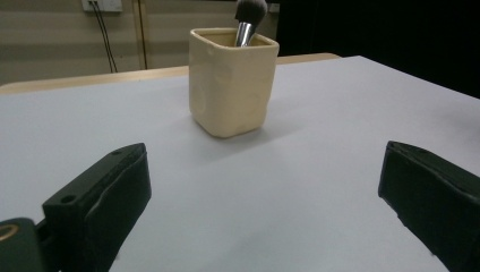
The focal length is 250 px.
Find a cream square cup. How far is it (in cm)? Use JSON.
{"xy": [233, 81], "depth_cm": 24.9}
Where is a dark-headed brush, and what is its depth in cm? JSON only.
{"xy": [249, 17], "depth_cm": 28.3}
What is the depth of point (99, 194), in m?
0.06
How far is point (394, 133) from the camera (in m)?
0.36
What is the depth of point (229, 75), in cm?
24.3
